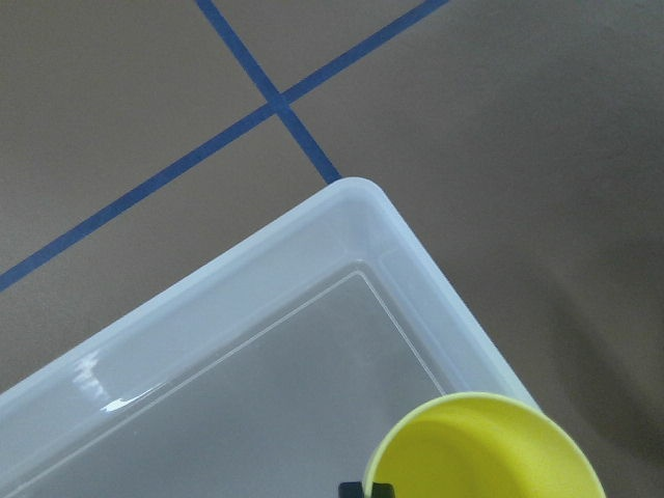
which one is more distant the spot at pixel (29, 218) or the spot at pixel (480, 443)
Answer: spot at pixel (29, 218)
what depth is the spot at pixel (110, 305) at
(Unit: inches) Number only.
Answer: 11.5
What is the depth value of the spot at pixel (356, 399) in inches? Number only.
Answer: 10.5
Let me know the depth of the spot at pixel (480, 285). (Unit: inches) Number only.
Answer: 10.9
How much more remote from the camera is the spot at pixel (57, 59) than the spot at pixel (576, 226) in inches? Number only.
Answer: 2.3
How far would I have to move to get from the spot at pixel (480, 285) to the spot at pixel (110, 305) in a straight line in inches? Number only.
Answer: 8.7
